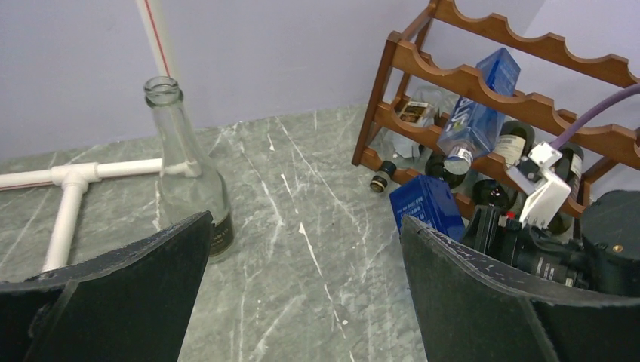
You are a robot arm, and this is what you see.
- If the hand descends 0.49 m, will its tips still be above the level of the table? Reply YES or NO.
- NO
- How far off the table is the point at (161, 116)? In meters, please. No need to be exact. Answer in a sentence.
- The point at (161, 116) is 0.27 m above the table.
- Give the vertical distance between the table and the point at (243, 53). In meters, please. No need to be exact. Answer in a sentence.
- Relative to the table, the height of the point at (243, 53) is 0.15 m.
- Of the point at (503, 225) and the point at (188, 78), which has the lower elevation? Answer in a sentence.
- Of the point at (503, 225) and the point at (188, 78), the point at (188, 78) is lower.
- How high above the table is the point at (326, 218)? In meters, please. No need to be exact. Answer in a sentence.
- Measured up from the table, the point at (326, 218) is at 0.00 m.
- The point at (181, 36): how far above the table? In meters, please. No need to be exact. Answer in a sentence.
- Measured up from the table, the point at (181, 36) is at 0.19 m.
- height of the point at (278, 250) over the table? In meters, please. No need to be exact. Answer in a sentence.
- Relative to the table, the height of the point at (278, 250) is 0.00 m.
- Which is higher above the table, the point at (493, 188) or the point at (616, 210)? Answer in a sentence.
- Of the point at (493, 188) and the point at (616, 210), the point at (616, 210) is higher.
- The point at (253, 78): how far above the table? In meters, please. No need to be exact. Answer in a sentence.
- Relative to the table, the height of the point at (253, 78) is 0.10 m.
